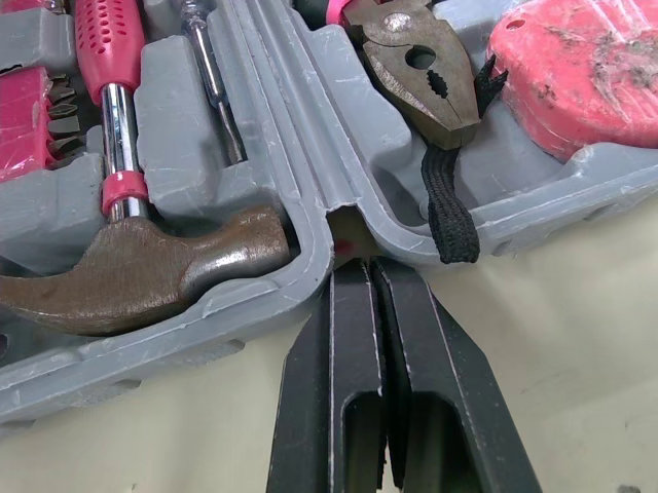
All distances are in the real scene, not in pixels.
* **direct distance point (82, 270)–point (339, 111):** 7.4 centimetres
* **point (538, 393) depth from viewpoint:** 8.7 centimetres
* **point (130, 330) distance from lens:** 8.9 centimetres
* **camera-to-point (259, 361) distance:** 10.0 centimetres
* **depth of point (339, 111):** 10.6 centimetres
